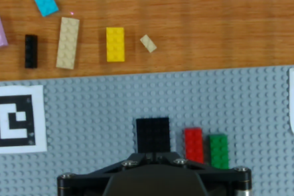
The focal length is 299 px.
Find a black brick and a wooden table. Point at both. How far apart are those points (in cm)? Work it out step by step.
Black brick: pixel (153, 135), depth ≈ 28.6 cm
Wooden table: pixel (241, 16), depth ≈ 28.7 cm
Offset in the image plane ≈ 14.1 cm
Depth offset = 28.7 − 28.6 = 0.1 cm
Straight-line distance = √(offset in the image plane² + depth offset²) = √(14.1² + 0.1²) = 14.1 cm
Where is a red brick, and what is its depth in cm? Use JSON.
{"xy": [192, 145], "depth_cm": 28.3}
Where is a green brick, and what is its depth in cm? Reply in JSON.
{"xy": [219, 150], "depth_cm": 28.3}
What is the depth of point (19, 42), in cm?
28.9
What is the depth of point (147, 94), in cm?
29.2
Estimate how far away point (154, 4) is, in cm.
28.7
